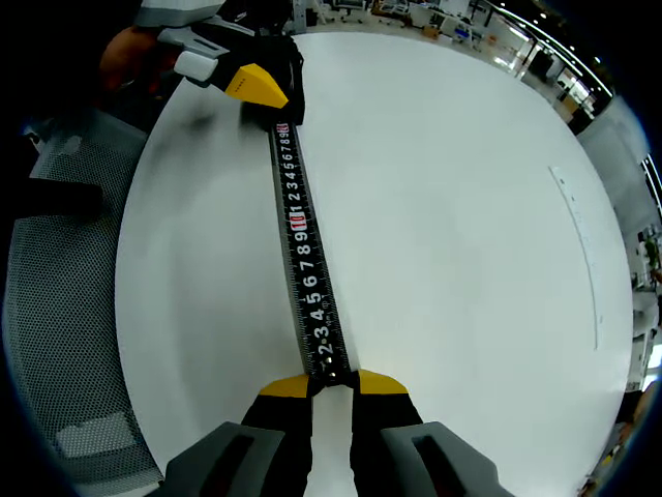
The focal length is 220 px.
Would you say the surface at [215, 319] sits under 70 millimetres away from the camera? -> no
Which sits in front relative to the camera, the surface at [167, 230] or the surface at [335, 327]? Reply in plain English. -> Should be the surface at [335, 327].
Compute the norm of the vector from the surface at [324, 260] to the surface at [240, 360]. Reply in plain English. -> Around 87 millimetres.
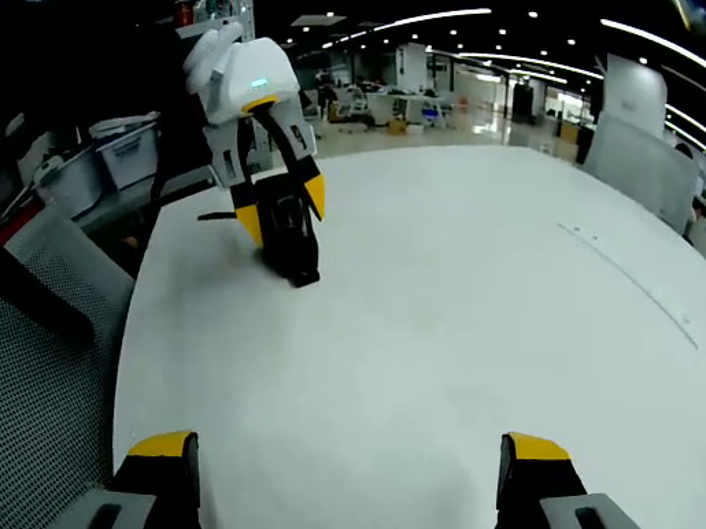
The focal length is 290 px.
Would you say the surface at [169, 414] sits under 70 millimetres away from the camera? -> no
Which sits in front relative to the camera, the surface at [543, 95] or the surface at [395, 469]? Reply in plain English. -> Should be the surface at [395, 469].
Compute the norm of the vector from the surface at [395, 469] to the surface at [169, 414]. Reply in plain English. -> Around 154 millimetres.
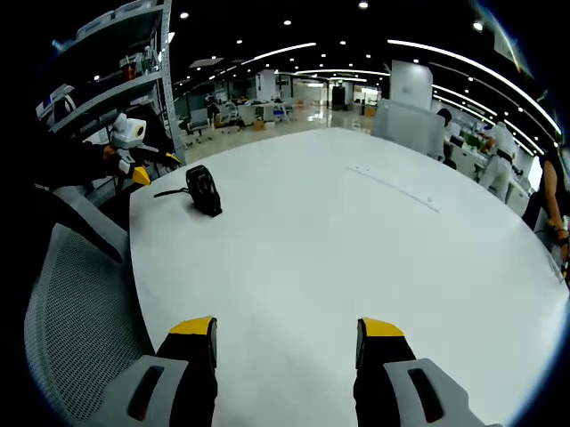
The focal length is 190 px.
Would you say the surface at [305, 149] sits under 1100 millimetres away from the camera? -> yes
Which sits in front relative to the camera, the surface at [290, 249] or the surface at [277, 102]? Reply in plain English. -> Should be the surface at [290, 249].
Compute the norm of the vector from the surface at [290, 249] to the surface at [205, 300]. Reply in plain English. -> Around 140 millimetres.
